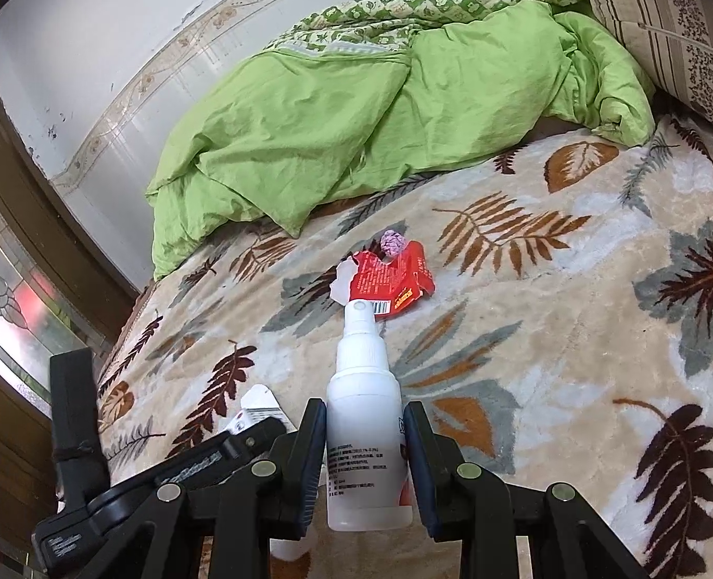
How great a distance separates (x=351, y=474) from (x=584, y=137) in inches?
21.29

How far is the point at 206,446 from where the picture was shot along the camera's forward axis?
0.12 m

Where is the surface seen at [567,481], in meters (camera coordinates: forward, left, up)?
(0.114, -0.109, -0.095)

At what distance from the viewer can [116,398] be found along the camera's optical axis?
1.306 ft

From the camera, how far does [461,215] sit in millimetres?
337

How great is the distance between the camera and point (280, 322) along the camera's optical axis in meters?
0.33

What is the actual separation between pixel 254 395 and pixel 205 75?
0.85 m

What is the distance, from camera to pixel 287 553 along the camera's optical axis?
146mm

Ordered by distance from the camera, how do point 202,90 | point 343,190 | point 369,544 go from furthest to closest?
point 202,90, point 343,190, point 369,544

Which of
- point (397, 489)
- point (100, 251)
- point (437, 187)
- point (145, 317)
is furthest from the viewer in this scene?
point (100, 251)

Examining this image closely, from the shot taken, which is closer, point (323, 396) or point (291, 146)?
point (323, 396)

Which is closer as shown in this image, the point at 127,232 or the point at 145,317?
the point at 145,317

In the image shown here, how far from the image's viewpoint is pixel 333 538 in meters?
0.15

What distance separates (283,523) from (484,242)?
11.20 inches

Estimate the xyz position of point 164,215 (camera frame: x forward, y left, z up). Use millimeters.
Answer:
(608, 426, 175)

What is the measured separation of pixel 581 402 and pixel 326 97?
0.51 meters

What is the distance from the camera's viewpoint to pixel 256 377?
0.29 m

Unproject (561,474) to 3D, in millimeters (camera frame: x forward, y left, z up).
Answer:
(119, -107, -93)

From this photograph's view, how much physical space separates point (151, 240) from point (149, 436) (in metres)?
0.92

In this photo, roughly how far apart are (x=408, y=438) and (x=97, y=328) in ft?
3.72

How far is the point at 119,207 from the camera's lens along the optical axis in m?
0.89

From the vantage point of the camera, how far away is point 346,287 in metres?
0.29

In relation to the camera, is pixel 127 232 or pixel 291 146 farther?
pixel 127 232
